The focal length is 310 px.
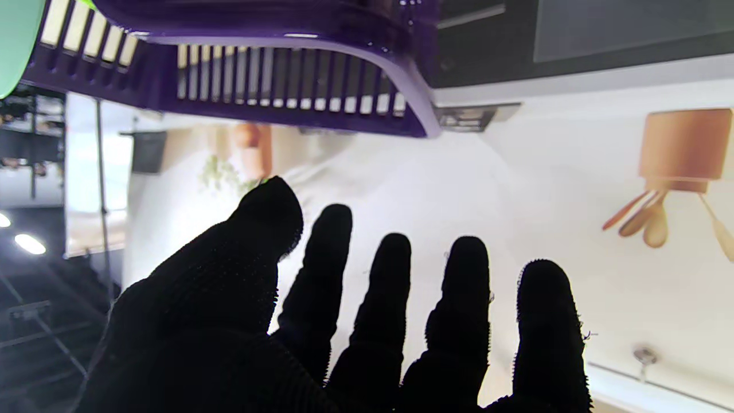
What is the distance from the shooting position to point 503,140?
48.6 centimetres

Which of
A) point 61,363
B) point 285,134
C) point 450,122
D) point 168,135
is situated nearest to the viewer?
point 450,122

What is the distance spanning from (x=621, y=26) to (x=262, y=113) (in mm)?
460

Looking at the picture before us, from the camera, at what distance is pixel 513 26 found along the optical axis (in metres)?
0.46

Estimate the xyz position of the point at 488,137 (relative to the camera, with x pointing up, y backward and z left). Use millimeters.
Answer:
(120, -499, -209)

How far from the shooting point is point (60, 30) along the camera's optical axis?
1.136 ft

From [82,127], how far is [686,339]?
9.656 ft

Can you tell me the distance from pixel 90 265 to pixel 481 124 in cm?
506.0

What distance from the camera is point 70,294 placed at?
3.67m

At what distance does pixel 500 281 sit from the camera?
1.622 feet

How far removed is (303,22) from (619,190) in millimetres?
456

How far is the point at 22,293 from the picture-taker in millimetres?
3420

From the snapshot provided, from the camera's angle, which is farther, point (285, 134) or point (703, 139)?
point (285, 134)

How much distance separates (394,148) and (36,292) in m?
4.84

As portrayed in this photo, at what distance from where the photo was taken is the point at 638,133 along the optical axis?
0.38m

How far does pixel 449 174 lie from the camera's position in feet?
1.76

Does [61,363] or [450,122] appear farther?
[61,363]

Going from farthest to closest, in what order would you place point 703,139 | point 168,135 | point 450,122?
point 168,135, point 450,122, point 703,139

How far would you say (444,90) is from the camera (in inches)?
21.30

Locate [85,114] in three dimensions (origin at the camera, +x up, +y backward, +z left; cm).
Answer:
(65.1, -205.8, 180.1)

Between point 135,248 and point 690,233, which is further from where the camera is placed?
point 135,248

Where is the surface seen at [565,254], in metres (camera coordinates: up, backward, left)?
(-0.060, -0.441, -0.295)

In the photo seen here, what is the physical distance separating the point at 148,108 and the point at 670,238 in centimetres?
71.4
